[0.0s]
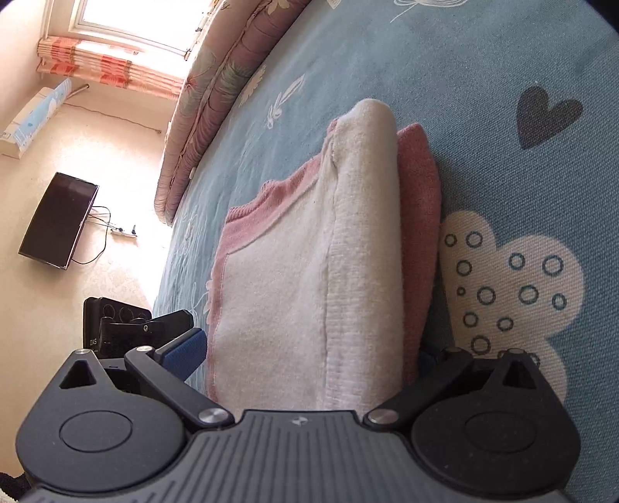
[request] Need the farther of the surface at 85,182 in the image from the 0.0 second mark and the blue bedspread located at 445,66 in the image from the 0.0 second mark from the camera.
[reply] The surface at 85,182 in the image from the 0.0 second mark.
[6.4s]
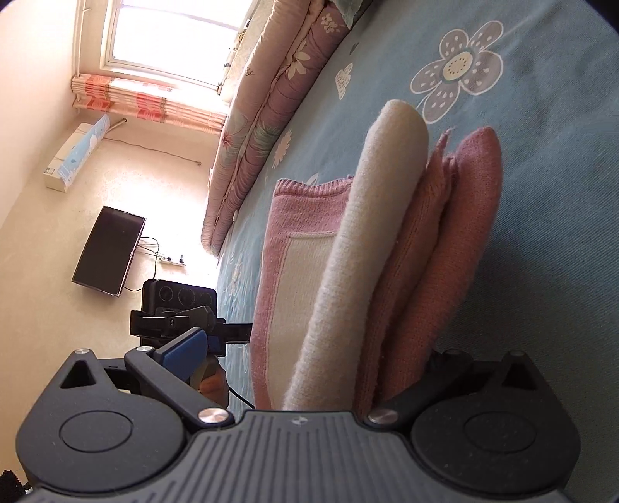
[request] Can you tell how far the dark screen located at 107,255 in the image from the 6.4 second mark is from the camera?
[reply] 1.894 m.
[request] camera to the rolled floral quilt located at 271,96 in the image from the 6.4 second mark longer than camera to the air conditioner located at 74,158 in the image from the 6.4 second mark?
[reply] No.
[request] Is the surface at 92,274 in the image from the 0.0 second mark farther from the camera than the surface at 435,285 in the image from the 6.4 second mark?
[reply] Yes.
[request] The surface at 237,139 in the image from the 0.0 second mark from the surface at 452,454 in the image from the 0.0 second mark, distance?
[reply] 0.682 m.
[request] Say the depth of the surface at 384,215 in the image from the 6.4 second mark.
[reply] 0.098 m.
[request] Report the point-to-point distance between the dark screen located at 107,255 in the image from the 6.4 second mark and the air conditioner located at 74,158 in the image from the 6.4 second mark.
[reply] 1.057 m.
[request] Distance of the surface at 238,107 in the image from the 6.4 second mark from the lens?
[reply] 0.937 m.
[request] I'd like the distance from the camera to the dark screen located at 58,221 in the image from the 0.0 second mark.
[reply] 1.495 m.
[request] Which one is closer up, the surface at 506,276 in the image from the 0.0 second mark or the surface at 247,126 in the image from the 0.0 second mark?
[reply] The surface at 506,276 in the image from the 0.0 second mark.
